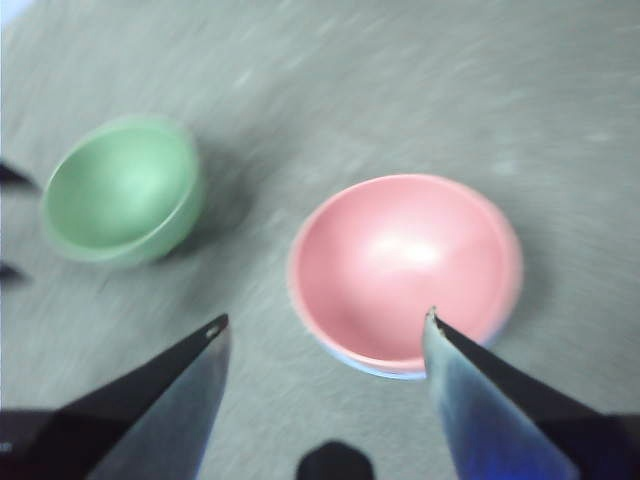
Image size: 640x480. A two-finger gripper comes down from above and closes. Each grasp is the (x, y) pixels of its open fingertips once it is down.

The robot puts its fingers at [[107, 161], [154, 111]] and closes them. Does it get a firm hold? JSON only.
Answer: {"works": false, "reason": "finger_hits_object"}

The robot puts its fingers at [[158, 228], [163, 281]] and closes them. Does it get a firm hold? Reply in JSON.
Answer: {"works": true}

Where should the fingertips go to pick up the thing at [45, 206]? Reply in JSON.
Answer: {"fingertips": [[72, 281], [120, 220]]}

